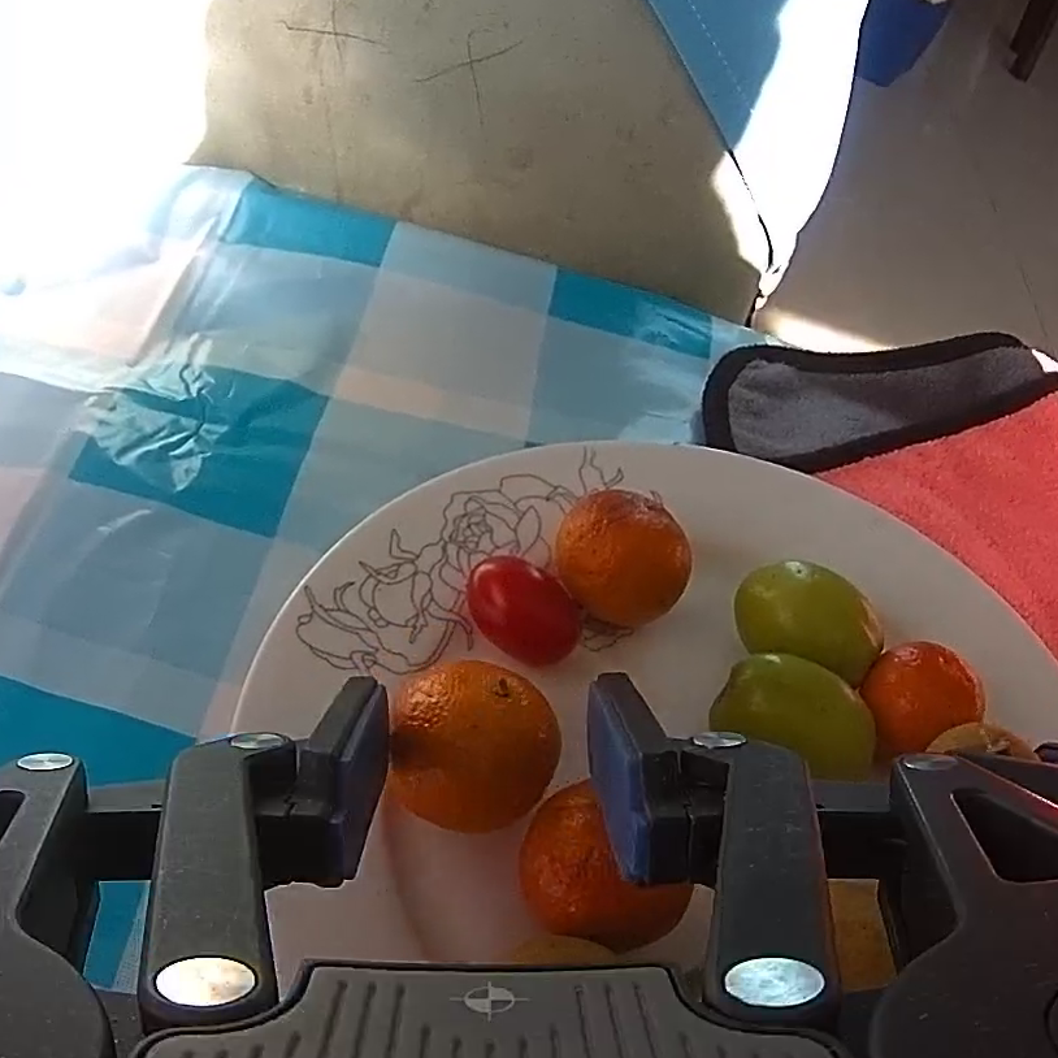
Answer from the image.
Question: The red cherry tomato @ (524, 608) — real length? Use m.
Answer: I make the red cherry tomato @ (524, 608) about 0.028 m.

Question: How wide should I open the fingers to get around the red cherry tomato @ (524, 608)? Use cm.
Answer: About 1.9 cm.

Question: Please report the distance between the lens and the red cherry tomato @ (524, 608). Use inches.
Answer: It's roughly 8.0 in from the lens.

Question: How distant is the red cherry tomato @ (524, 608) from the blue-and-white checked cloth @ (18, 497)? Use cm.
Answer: I'd say 12.7 cm.

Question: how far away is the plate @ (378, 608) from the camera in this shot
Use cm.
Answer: 20.5 cm.

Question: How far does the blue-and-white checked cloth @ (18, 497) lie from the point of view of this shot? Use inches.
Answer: Around 8.7 in.

